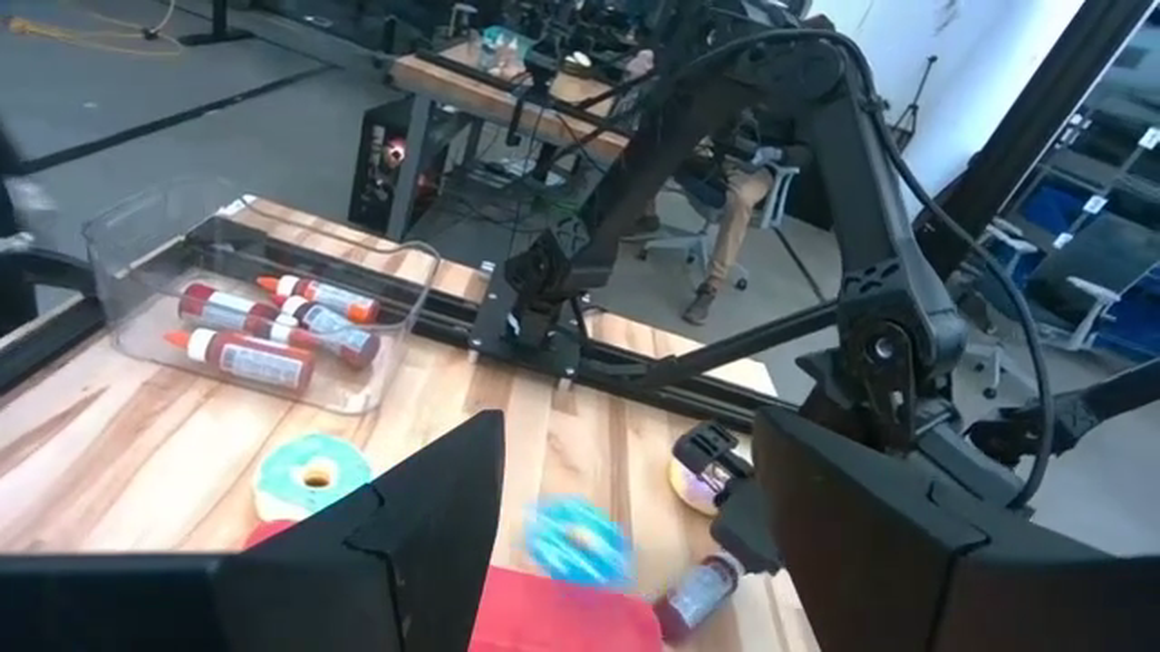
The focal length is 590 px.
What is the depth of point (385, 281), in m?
0.682
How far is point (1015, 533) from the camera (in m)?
0.061
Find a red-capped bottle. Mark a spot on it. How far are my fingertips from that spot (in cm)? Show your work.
Where the fingertips would meet: pixel (638, 434), depth: about 11.0 cm
Red-capped bottle: pixel (260, 361), depth: about 49.7 cm
Forward = object depth - fingertip depth = 49.7 - 11.0 = 38.7 cm
Right of the fingertips: about -28.6 cm
Down from the fingertips: about 0.6 cm
Straight-line distance = sqrt(forward^2 + right^2 + down^2) = sqrt(38.7^2 + (-28.6)^2 + 0.6^2) = 48.1 cm
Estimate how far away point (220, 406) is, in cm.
48.1
